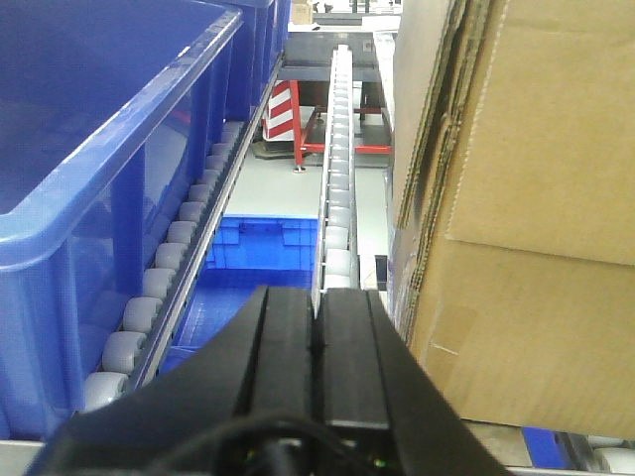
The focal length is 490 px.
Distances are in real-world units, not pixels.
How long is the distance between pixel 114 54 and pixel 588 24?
515 millimetres

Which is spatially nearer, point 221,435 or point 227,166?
point 221,435

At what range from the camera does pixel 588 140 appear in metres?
0.182

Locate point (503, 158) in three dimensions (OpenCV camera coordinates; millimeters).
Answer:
(77, -23, 189)

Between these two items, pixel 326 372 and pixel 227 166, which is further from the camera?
pixel 227 166

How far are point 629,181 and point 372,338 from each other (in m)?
0.162

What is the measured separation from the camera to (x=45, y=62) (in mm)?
556

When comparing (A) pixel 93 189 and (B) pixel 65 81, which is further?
(B) pixel 65 81

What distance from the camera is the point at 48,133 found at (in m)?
0.547

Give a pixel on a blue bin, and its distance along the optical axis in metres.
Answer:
(100, 160), 0.227 metres

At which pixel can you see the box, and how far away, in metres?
[526, 198], 0.196 metres

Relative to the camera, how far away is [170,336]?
39.2cm

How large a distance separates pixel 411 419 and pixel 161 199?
363 millimetres

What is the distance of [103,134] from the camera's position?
0.253 meters

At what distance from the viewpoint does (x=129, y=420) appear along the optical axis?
6.1cm

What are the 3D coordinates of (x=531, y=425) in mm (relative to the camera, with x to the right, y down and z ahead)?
(133, 124, 288)

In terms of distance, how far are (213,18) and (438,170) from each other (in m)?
0.421

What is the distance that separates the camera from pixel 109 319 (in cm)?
34.2

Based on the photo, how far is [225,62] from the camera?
0.524 metres
